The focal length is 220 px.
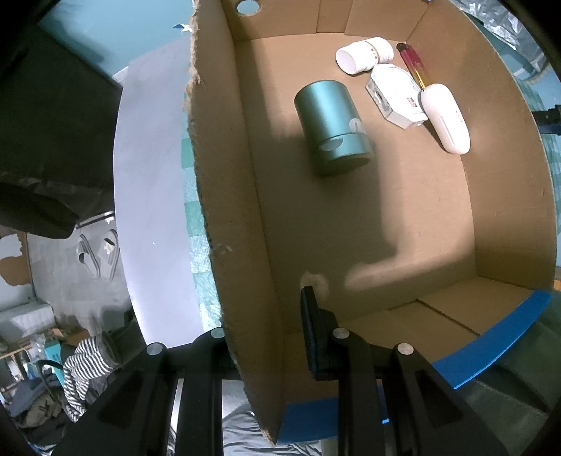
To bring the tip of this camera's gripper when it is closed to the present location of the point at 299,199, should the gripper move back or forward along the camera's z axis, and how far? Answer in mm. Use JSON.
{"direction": "forward", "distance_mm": 31}

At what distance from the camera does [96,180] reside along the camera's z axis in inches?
18.40

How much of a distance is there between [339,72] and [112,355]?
2.858 feet

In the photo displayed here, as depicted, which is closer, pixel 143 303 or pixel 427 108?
pixel 427 108

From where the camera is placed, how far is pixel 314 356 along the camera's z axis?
2.78 inches

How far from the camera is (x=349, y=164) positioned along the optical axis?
137mm

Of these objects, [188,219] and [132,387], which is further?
[188,219]

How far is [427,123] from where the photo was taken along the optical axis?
154 mm

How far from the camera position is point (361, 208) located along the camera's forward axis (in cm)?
16.0

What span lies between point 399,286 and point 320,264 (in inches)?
2.92

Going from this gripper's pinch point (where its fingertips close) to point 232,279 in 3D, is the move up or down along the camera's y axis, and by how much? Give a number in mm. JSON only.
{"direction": "up", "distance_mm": 22}

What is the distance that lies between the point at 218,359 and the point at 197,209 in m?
0.123

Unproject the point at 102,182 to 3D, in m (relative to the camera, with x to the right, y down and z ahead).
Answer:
(-0.552, -0.167, 0.492)

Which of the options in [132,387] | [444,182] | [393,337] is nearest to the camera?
[132,387]

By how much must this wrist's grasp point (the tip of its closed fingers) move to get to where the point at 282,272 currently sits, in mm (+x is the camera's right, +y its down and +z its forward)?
(3, -7, 32)

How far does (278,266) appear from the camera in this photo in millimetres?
162

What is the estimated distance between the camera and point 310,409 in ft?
0.229

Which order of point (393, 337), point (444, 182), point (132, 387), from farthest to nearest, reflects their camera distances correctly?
point (444, 182) > point (393, 337) > point (132, 387)

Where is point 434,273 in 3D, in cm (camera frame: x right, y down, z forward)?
(14.3, 3.4, 15.7)

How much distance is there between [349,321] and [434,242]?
0.342ft

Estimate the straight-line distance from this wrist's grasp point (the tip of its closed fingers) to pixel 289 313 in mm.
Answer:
41

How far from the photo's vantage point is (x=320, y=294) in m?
0.162

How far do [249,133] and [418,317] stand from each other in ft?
0.637

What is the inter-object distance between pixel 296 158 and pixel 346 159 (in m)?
0.049

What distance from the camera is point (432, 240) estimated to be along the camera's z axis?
6.19 inches

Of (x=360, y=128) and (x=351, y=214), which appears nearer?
(x=360, y=128)

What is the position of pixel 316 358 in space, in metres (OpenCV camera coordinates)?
(0.014, 0.045, 0.069)
